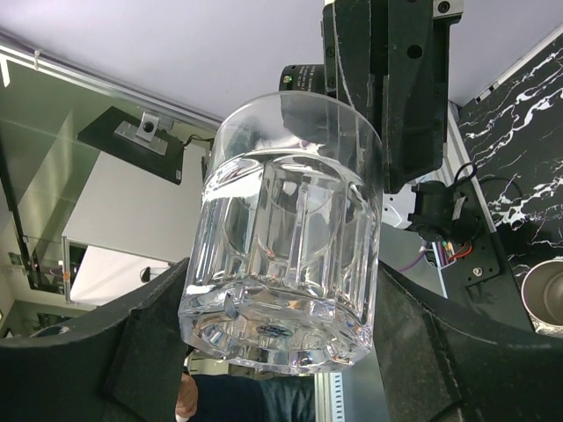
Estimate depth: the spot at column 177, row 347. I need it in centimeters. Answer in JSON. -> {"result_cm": 10.5}
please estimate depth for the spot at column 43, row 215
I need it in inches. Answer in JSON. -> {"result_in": 160.3}
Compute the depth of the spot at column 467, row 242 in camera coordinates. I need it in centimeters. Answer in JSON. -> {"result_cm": 59.7}
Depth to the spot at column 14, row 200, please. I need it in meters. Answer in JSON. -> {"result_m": 3.718}
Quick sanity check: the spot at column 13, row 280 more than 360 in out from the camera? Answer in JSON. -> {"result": false}
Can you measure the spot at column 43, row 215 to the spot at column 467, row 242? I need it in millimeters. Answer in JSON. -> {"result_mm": 4726}
